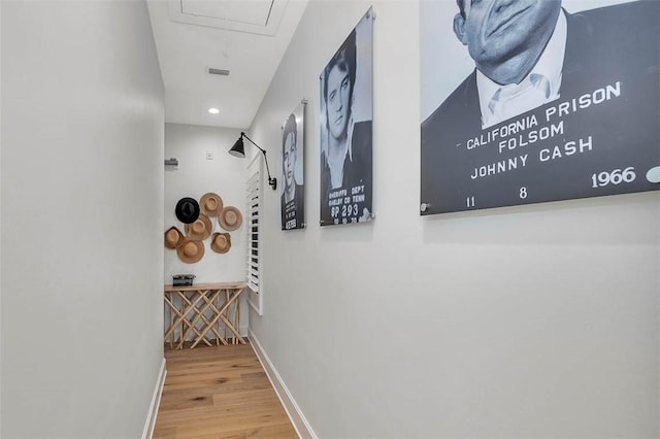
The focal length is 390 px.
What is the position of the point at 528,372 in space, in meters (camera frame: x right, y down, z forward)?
(0.41, 0.31, 0.80)

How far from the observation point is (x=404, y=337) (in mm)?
1270

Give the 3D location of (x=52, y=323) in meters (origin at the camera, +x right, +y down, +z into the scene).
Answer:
(-0.60, 0.22, 0.84)

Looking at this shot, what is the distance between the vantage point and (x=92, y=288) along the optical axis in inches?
45.8

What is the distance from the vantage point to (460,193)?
0.98m

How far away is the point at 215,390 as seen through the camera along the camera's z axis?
3.18 metres

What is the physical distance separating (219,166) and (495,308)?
451cm

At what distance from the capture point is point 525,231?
808mm

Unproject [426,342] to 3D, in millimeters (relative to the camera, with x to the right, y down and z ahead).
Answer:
(284, 363, 1151)

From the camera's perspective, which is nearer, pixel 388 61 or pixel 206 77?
pixel 388 61

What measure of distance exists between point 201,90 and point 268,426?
299cm

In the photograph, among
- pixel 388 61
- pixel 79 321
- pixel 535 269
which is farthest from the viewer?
pixel 388 61

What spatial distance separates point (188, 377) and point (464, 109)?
339 centimetres

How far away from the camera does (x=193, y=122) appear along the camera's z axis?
4.77m

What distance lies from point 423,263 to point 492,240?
0.98 feet

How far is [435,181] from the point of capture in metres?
1.08

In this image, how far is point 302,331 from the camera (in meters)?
2.46

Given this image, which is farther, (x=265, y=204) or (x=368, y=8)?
(x=265, y=204)

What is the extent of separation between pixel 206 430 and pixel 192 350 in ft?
6.20

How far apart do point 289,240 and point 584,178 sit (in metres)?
2.32

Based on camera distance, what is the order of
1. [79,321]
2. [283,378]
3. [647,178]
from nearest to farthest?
[647,178], [79,321], [283,378]

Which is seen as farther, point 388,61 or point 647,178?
point 388,61

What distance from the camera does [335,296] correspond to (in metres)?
1.90
